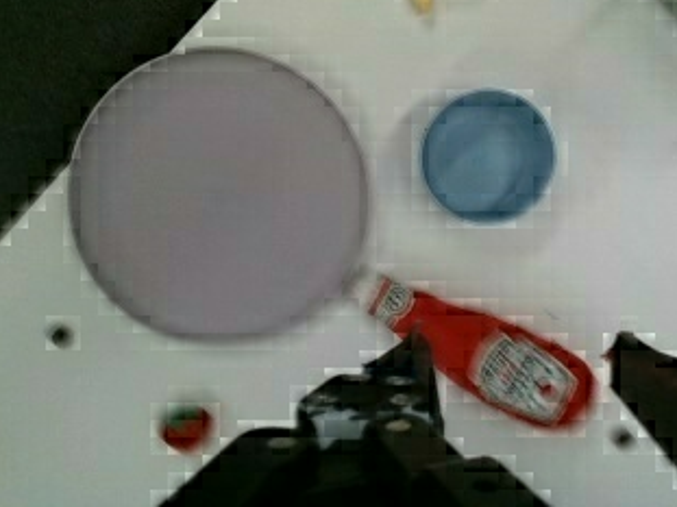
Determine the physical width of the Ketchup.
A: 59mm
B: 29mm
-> A
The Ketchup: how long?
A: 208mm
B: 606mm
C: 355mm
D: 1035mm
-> A
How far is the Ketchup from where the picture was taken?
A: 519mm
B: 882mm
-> A
